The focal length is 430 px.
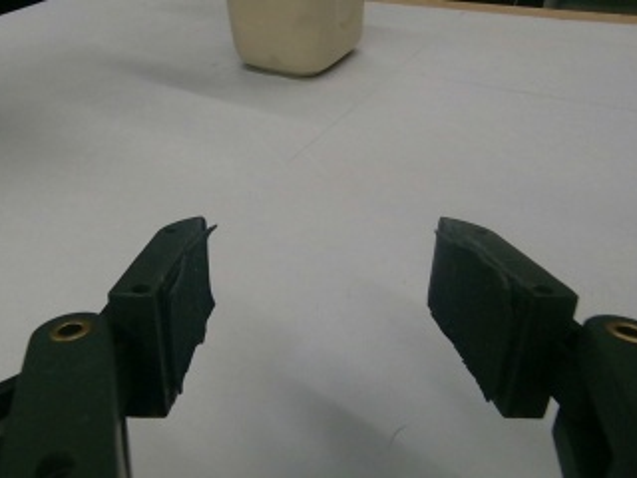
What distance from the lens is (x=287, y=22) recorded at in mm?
278

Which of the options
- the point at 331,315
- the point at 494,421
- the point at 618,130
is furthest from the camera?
the point at 618,130

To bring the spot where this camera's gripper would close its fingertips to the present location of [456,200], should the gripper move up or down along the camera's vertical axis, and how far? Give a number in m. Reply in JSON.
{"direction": "up", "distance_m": 0.024}

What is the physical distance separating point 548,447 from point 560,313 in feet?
0.228

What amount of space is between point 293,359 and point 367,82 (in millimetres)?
217

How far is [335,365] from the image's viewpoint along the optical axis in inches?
5.55

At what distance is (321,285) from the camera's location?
0.166 m

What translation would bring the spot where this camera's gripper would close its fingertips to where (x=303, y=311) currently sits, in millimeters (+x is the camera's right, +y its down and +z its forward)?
(-6, 20, 44)

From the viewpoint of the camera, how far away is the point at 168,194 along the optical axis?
0.213 meters

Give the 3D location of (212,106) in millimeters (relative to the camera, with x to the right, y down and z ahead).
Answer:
(-71, -88, 283)

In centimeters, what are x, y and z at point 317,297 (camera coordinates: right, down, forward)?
(-0.1, 2.2, 16.2)

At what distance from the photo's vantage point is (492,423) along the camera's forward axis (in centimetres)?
12.7

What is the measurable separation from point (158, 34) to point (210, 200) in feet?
0.926

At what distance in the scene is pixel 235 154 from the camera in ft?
0.779

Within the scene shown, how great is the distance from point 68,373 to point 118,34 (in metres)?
0.447

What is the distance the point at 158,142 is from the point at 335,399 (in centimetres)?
18.9

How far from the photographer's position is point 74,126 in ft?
0.895

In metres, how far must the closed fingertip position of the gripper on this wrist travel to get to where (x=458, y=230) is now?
0.035

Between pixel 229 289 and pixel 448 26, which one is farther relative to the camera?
pixel 448 26

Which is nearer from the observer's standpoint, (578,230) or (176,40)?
(578,230)

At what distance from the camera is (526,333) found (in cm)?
7.5

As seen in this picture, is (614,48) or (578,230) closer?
(578,230)

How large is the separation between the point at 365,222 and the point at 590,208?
9.6 centimetres

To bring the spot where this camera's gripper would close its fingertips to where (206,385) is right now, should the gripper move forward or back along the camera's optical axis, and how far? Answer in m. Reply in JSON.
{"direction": "forward", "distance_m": 0.024}

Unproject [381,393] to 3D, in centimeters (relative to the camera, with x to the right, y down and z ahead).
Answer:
(1.9, 4.7, 13.4)

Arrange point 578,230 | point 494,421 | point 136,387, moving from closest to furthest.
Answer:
1. point 136,387
2. point 494,421
3. point 578,230

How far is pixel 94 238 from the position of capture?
0.627 feet
